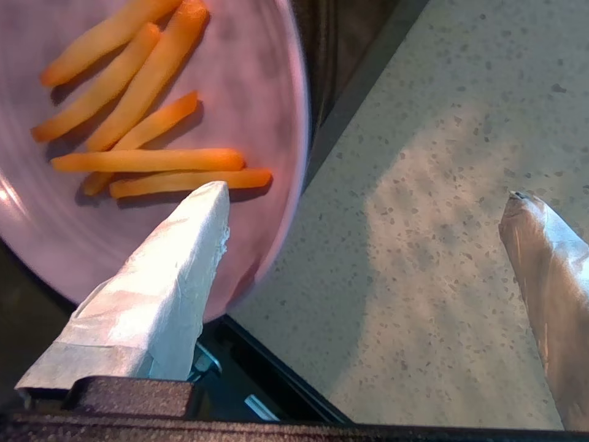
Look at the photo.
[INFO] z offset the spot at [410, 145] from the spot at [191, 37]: 1.5 inches
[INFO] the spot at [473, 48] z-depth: 6.3 inches
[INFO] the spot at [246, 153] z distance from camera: 6.2 inches
